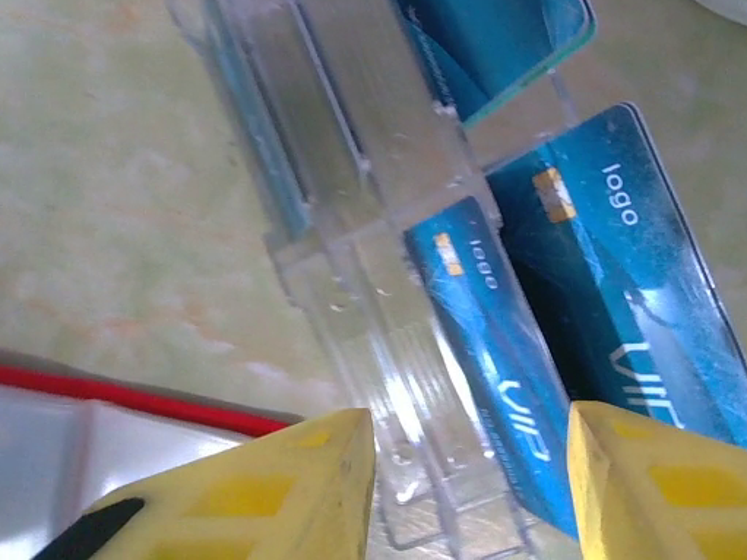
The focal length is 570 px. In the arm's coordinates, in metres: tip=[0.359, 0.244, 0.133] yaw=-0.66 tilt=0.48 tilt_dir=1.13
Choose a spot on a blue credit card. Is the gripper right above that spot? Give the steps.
Blue credit card: at (610, 268)
Spot straight below the gripper: (490, 367)
Error right in the picture ~ 0.025 m
Error up in the picture ~ 0.025 m
Picture right, in the arm's axes = (cos(yaw), sin(yaw)) = (cos(-0.66), sin(-0.66)) = (0.790, -0.613)
Picture up, in the arm's axes = (-sin(yaw), cos(yaw)) = (0.613, 0.790)
Move = error right * picture right + error up * picture up = 0.025 * (0.790, -0.613) + 0.025 * (0.613, 0.790) = (0.035, 0.004) m
Goal = tip + move = (0.359, 0.244) + (0.035, 0.004) = (0.394, 0.248) m
Distance to move = sqrt(0.035**2 + 0.004**2) = 0.035 m
Lined up (within 0.02 m)? 0.035 >= 0.02, so no
